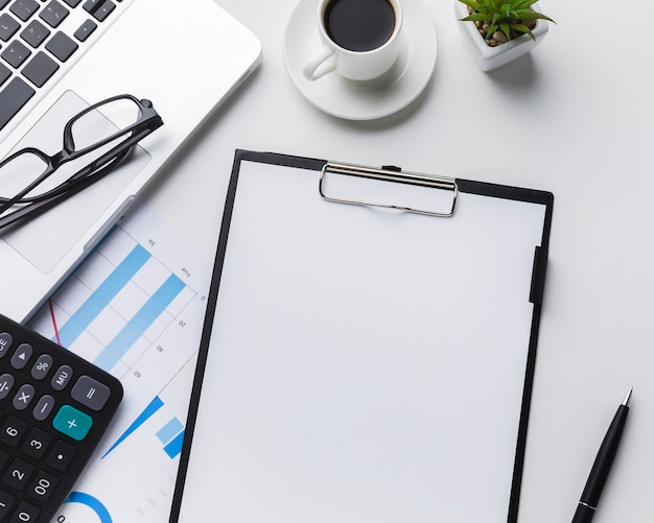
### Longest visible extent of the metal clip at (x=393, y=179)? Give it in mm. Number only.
96

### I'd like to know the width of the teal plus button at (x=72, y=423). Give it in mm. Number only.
26

